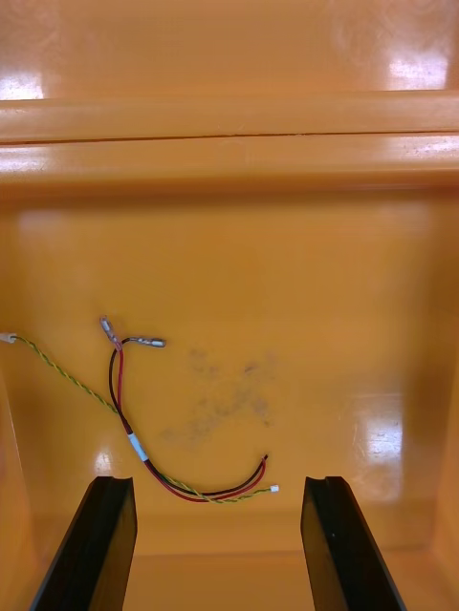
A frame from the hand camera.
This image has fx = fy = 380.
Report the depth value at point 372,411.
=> 255 mm
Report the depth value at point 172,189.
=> 189 mm
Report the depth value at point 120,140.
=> 148 mm
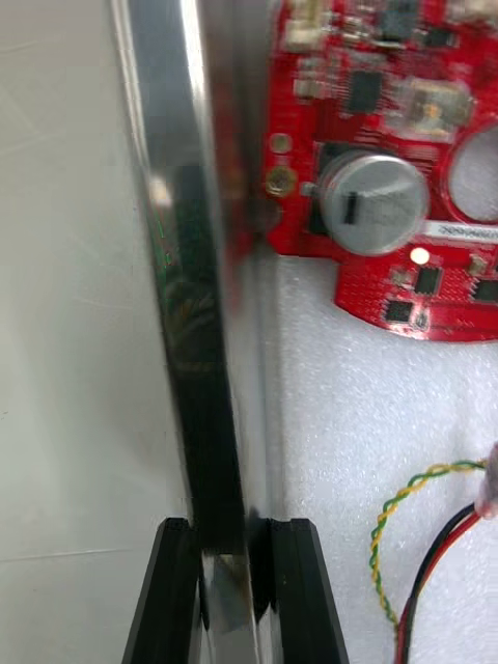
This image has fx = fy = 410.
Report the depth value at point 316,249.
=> 89 mm
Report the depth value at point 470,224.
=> 87 mm
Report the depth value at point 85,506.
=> 119 mm
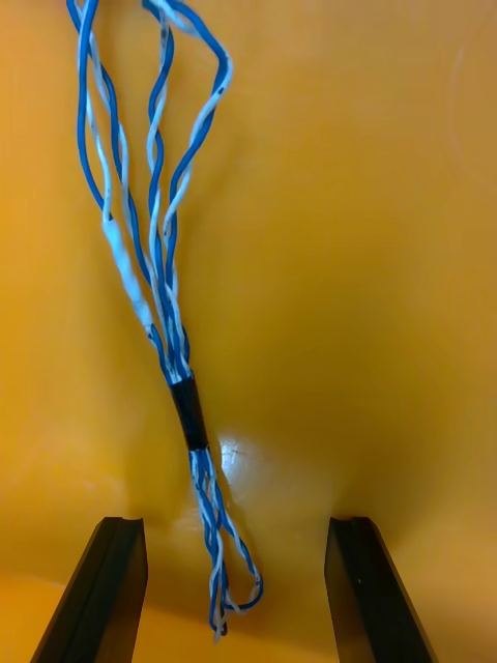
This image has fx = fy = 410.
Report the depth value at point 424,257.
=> 73 mm
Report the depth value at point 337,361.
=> 84 mm
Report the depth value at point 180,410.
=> 90 mm
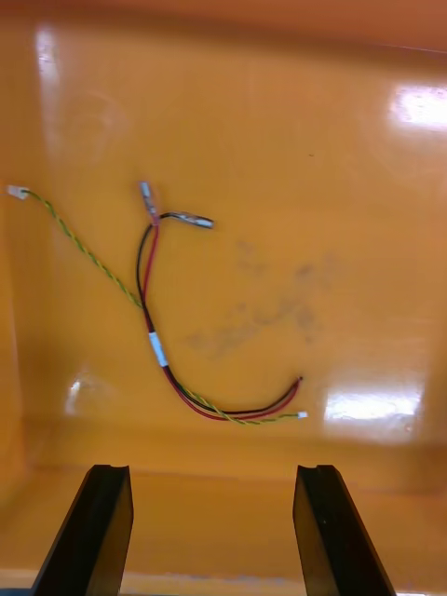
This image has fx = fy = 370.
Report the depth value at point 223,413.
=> 234 mm
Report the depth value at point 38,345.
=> 216 mm
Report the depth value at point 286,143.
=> 178 mm
